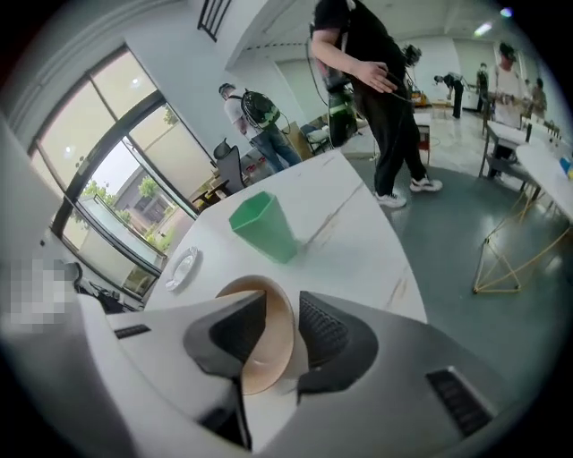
Find the distance between the cup at (264, 228) and the surface at (189, 186). (in centimeters) Number only.
283.6

I want to know how far the plate at (181, 267) is from the camera. (in centimeters) Number only.
35.5

Hey, which is nearer the camera, the surface at (397, 273) or the surface at (166, 287)?
surface at (397, 273)

What's the distance to the cup at (264, 228) from the camera position (centimeters)? Number only.
14.6

For the surface at (179, 231) and the surface at (293, 306), which is farther from the camera?
surface at (179, 231)

Between the plate at (181, 267) and the surface at (179, 231), what's the distance (centimeters)? Number only.
306.8

how far between the surface at (192, 235) and the surface at (172, 216)
(in centimeters) Number only.
289.6

Which is closer: the surface at (192, 235), the surface at (189, 186)?
surface at (192, 235)

